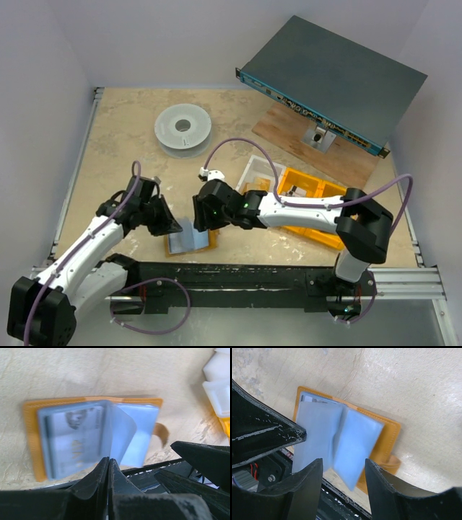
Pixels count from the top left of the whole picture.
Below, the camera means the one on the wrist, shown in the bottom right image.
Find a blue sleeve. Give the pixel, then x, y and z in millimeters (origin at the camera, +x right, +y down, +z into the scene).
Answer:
(353, 448), at (8, 19, 197)

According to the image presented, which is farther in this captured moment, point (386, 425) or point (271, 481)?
point (271, 481)

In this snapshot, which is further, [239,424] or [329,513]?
[329,513]

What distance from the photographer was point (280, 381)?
0.25 meters

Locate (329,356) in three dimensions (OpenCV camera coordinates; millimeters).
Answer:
(-24, -103, 207)

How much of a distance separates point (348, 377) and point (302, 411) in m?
0.07

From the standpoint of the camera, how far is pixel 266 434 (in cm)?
14.9

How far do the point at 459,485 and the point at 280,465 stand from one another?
270 millimetres

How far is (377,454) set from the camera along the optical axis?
0.20m

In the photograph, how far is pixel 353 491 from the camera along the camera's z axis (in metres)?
0.24

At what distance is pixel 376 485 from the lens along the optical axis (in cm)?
9.3

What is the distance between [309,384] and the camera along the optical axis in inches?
9.03

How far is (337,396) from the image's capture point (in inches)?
8.47

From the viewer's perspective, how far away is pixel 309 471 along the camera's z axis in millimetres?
103

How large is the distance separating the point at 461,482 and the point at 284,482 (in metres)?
0.19

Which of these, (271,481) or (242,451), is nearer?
(242,451)

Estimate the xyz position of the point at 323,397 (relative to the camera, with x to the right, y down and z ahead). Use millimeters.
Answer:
(-33, -50, 218)

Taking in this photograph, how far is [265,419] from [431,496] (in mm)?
146
